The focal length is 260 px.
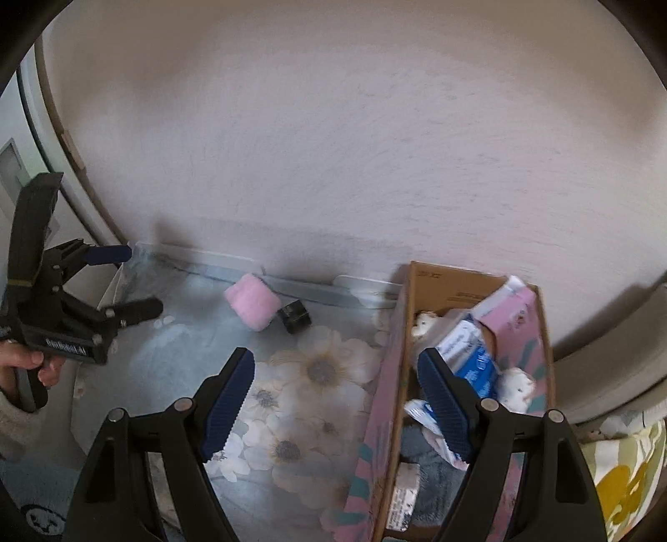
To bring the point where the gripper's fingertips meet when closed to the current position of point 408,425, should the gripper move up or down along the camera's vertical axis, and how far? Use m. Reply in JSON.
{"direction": "down", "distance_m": 0.114}

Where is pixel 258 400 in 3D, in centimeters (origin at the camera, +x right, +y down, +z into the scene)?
(-8.7, 13.8, 27.0)

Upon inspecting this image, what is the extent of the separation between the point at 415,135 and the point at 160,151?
0.28 metres

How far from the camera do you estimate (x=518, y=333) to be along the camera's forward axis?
24.5 cm

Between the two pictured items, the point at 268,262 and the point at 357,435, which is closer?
the point at 357,435

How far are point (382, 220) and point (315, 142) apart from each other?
0.10m

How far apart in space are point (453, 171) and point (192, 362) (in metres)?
0.38

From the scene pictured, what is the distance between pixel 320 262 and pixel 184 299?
23.0 centimetres

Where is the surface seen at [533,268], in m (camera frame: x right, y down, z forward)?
(0.248, -0.019, 0.240)

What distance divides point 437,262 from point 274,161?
0.21m

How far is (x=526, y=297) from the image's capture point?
0.24m

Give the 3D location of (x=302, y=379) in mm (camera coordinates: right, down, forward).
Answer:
(-36, 114, 286)

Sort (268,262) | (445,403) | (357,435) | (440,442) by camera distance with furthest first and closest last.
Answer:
(268,262) > (357,435) > (440,442) > (445,403)

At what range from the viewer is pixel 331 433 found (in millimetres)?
249

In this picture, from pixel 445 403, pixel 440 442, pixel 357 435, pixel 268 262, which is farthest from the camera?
pixel 268 262

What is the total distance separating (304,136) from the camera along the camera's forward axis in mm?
188

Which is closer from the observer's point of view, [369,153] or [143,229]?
[369,153]

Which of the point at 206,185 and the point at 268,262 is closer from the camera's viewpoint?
the point at 206,185

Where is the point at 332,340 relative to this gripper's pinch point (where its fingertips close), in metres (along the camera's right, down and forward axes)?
(-0.001, 0.036, 0.192)

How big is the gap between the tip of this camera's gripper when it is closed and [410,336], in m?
0.10

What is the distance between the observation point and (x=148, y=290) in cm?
36.7

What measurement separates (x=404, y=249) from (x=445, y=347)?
11.6cm

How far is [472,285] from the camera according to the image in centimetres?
26.6

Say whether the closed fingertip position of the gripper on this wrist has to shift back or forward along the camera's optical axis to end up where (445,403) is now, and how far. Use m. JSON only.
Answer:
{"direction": "back", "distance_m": 0.047}

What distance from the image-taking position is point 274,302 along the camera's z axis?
32.5cm

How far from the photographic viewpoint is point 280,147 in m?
0.20

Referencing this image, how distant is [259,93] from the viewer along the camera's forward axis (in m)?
0.16
